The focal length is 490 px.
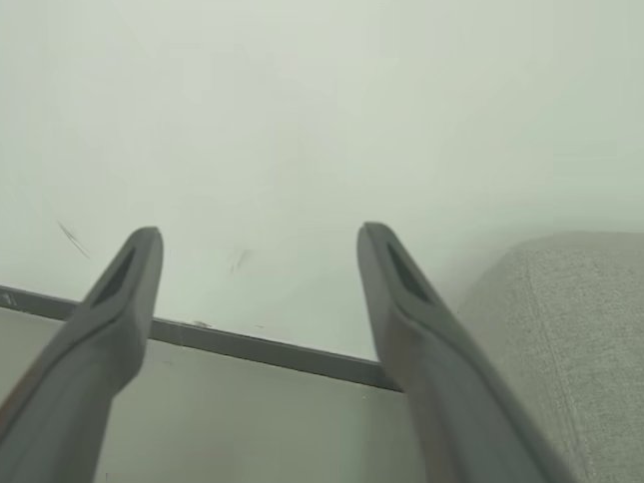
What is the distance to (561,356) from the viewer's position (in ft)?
1.089

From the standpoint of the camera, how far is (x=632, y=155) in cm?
45.9

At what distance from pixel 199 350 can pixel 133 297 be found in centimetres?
66.4

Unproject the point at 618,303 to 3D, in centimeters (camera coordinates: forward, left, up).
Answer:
(35.3, -18.9, -3.9)

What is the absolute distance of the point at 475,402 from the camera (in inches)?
2.81

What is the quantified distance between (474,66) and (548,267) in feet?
0.575

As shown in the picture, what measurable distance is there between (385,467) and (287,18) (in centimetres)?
50.4

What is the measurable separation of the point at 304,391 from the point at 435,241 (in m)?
0.282

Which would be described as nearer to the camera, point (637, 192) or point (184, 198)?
point (637, 192)

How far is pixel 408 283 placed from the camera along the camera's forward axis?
93 mm

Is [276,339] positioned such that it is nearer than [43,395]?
No

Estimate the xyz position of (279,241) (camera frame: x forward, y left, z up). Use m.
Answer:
(0.579, 0.049, 0.001)

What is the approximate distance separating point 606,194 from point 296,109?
0.946 ft

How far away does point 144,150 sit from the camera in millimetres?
535

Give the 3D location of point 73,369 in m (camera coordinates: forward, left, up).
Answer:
(0.067, 0.036, -0.019)

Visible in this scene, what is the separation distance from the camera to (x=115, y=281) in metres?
0.087

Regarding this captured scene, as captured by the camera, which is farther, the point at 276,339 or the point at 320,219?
the point at 276,339

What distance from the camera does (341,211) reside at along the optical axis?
0.540 m

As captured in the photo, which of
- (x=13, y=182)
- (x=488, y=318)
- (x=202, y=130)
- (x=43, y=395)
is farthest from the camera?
(x=13, y=182)

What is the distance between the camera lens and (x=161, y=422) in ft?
2.013

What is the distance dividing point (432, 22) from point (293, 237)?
262mm

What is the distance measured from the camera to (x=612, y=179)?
47.4 centimetres

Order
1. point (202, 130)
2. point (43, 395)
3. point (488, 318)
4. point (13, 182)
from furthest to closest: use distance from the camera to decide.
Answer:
point (13, 182), point (202, 130), point (488, 318), point (43, 395)
